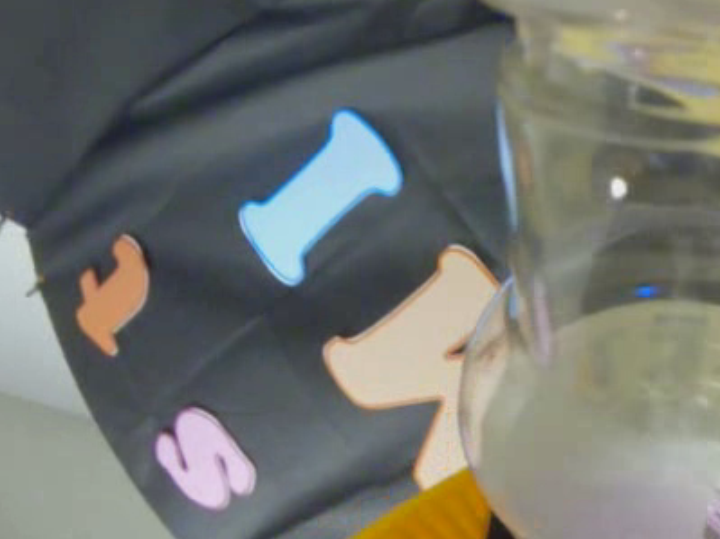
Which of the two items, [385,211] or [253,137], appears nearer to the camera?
[385,211]

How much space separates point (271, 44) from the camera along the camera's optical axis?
1007mm

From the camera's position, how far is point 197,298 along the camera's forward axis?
107.1cm

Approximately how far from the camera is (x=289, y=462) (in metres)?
0.951

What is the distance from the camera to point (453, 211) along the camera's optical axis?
0.809m

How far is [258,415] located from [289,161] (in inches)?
18.58

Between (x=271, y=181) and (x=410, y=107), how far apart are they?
279mm

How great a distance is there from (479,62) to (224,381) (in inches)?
28.83

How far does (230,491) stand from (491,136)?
85.6 cm

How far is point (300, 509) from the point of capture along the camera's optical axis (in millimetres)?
946

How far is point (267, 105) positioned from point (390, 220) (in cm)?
34.4

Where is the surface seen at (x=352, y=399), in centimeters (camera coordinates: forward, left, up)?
(88.1, 2.3, -21.7)

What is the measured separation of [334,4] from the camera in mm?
953

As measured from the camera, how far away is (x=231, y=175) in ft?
3.408

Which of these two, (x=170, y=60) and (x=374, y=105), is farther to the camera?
(x=170, y=60)

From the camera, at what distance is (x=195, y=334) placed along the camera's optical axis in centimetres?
107.2

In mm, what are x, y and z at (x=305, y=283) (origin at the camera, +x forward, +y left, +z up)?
(937, 87, -26)

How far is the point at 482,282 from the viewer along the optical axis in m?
0.782

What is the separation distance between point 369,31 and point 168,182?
51.0cm

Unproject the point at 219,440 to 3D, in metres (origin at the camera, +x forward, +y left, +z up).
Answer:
(1.043, 0.294, -0.346)
